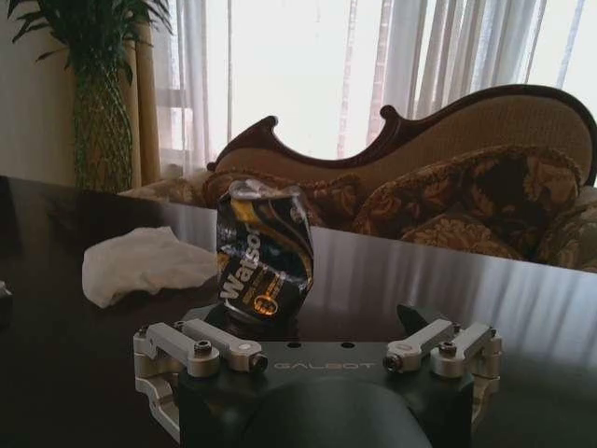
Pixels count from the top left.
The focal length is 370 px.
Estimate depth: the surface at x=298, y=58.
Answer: It's roughly 2.182 m from the lens.
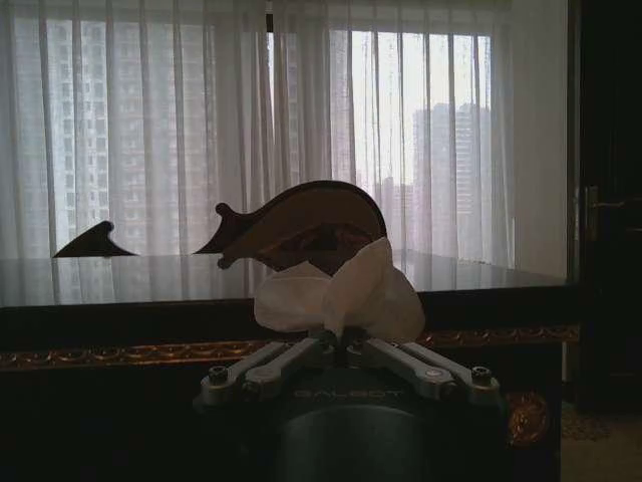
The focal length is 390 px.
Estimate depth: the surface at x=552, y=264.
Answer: It's roughly 1.880 m from the lens.
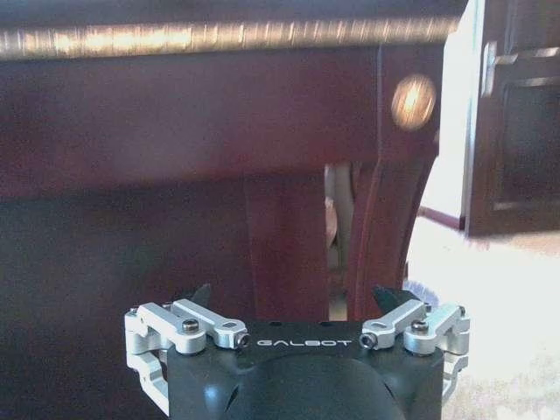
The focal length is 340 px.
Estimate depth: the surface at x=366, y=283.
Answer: It's roughly 0.441 m from the lens.
